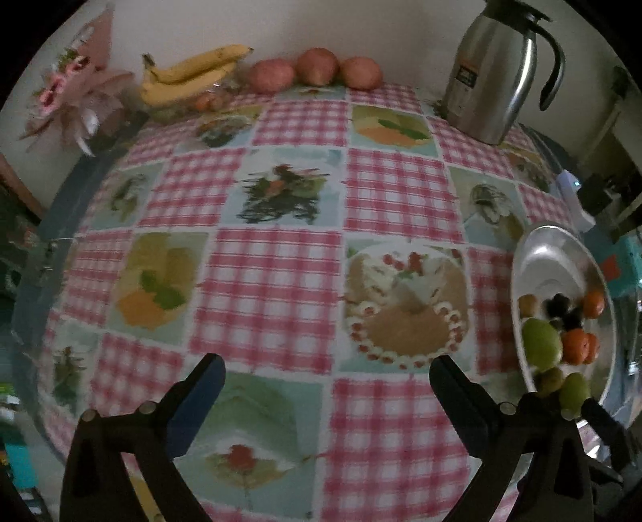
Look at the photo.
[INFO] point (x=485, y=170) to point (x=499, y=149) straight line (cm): 9.7
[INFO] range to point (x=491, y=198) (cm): 24.2
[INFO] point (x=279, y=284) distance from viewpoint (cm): 20.4
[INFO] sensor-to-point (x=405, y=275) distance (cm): 20.7
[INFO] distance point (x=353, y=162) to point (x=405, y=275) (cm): 14.6
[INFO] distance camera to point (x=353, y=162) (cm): 25.7
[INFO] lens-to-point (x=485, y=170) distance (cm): 25.9
